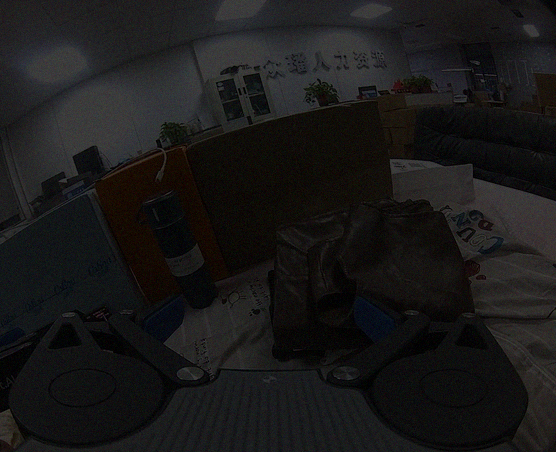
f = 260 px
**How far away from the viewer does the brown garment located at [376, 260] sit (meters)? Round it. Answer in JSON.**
{"answer_m": 0.3}

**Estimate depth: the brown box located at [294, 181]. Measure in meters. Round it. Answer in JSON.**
{"answer_m": 0.5}

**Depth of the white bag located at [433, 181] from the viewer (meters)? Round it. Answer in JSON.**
{"answer_m": 0.6}

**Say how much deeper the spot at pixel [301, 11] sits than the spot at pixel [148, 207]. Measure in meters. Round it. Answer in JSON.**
{"answer_m": 2.7}

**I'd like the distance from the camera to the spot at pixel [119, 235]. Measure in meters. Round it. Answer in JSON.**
{"answer_m": 0.5}

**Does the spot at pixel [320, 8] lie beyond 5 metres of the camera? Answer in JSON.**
{"answer": false}

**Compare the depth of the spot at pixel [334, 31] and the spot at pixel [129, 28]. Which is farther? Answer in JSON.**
{"answer": "spot at pixel [334, 31]"}

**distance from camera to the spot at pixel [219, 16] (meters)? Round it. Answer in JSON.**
{"answer_m": 2.6}

